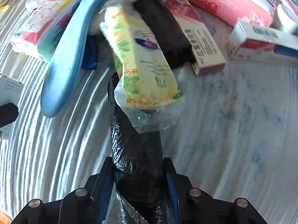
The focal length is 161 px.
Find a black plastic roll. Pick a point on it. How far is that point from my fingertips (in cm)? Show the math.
Where the fingertips would meet: at (139, 163), depth ~ 12.9 cm
Black plastic roll: at (139, 189), depth ~ 9.6 cm
Forward = object depth - fingertip depth = 9.6 - 12.9 = -3.3 cm
Right of the fingertips ~ 0.0 cm
Down from the fingertips ~ 0.9 cm
Distance = sqrt(forward**2 + right**2 + down**2) = sqrt((-3.3)**2 + 0.0**2 + 0.9**2) = 3.4 cm
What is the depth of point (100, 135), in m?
0.141
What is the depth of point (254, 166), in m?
0.115
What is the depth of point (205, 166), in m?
0.123
